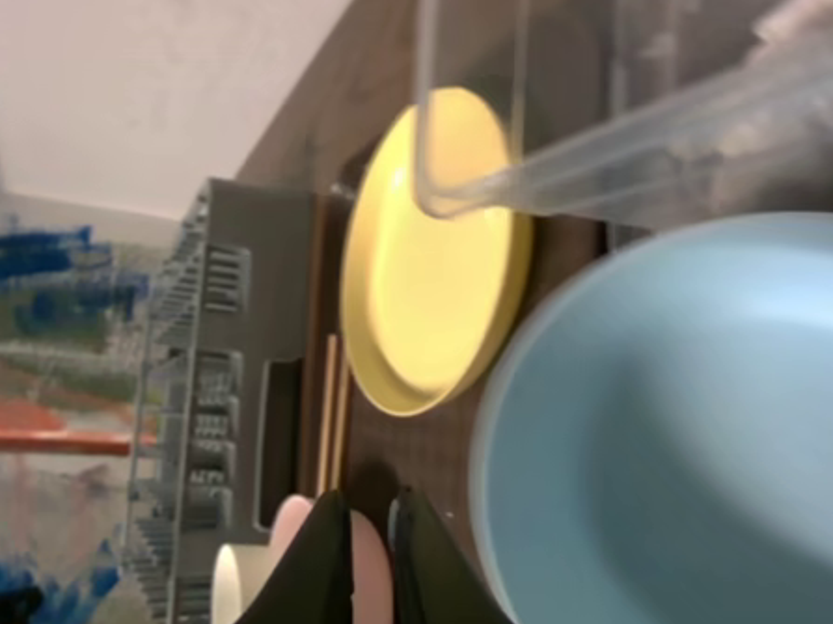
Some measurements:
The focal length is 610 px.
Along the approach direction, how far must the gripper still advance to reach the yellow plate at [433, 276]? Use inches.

10.1 in

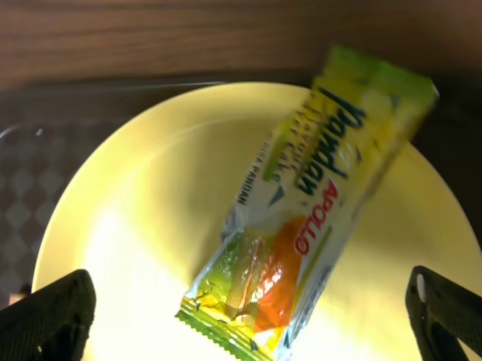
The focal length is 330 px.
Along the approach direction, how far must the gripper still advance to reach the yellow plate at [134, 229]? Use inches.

2.4 in

